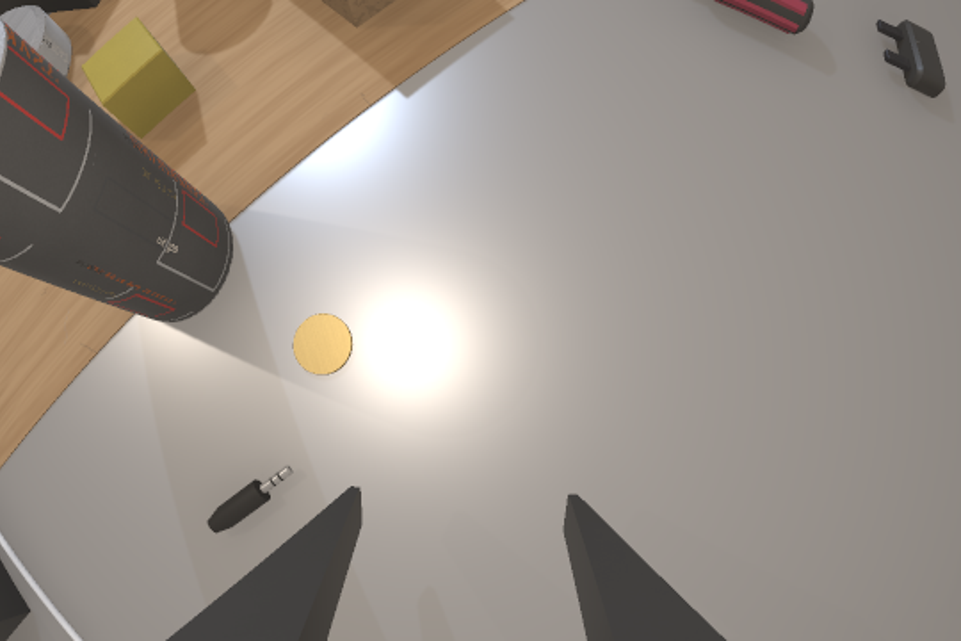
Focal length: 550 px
### Robot, how far are your fingertips from the point at 77,497?
approximately 0.172 m

### Ignoring left-right and up-down, how far ahead of the fingers along the gripper's axis is the coin?
approximately 0.048 m

### Determine if the end effector, advanced 0.0075 m along its pointing direction, would still be short of the plug at 244,501.
yes

### What move do the gripper fingers need, in their own frame, to reach the plug at 915,56?
right: 0.235 m, then up: 0.180 m, then forward: 0.088 m

### How far does the camera sit from the can at 45,178?
approximately 0.097 m

### Moving forward 0.1 m along where it's aimed, does the hand stay short of the cube at 137,79?
no

### If I wanted my jaws lined up with the coin, how far would I slide sideways?
left: 0.052 m

